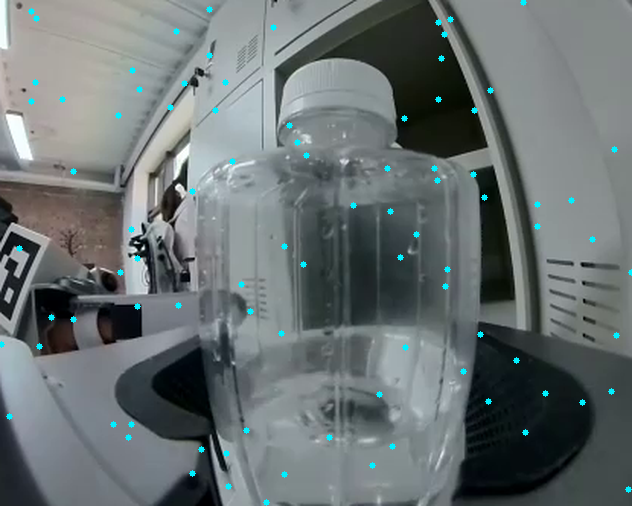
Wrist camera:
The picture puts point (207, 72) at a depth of forty-four centimetres.
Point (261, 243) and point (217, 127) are forty-five centimetres apart.
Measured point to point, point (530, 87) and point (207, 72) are sixty-four centimetres apart.
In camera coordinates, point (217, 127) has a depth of forty centimetres.
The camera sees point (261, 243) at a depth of seven centimetres.
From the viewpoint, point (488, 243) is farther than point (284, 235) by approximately thirty-eight centimetres.
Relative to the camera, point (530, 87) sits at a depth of eight centimetres.
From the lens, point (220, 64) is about forty centimetres away.
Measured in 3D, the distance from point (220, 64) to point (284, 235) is fifty-seven centimetres.
